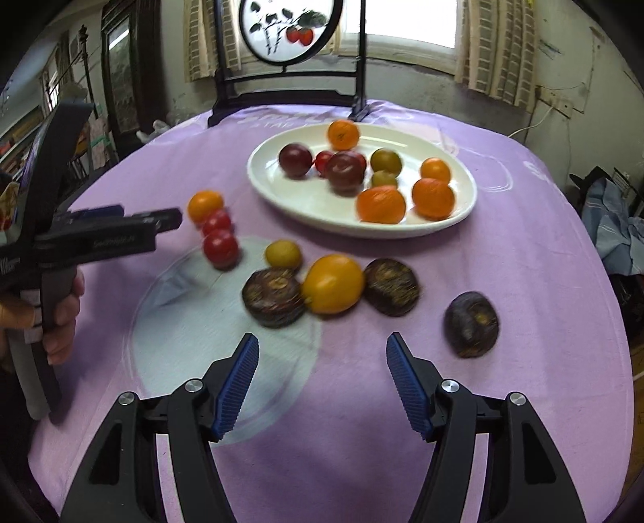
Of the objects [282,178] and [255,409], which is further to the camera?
[282,178]

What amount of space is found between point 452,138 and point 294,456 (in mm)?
507

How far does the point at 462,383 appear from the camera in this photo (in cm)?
13.0

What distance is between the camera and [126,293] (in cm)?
17.5

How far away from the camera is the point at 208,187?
27.7 centimetres

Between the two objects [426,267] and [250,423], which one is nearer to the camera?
[250,423]

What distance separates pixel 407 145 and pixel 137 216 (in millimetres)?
336

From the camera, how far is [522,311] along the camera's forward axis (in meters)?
0.156

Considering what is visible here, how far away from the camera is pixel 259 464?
10.3cm

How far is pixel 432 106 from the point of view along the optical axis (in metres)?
0.815

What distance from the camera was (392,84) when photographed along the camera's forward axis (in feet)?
2.643

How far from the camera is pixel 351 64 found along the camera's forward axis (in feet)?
2.571

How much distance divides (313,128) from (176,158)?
9.58 inches

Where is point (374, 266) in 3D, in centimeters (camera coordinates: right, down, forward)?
(3.5, -0.5, 16.7)

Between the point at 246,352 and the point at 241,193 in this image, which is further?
the point at 241,193

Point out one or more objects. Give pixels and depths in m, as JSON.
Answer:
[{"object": "yellow-orange fruit", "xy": [332, 284], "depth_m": 0.148}]

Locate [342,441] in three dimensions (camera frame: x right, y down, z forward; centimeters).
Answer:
(1.1, 9.2, 11.3)

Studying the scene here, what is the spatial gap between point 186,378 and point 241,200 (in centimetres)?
18.9
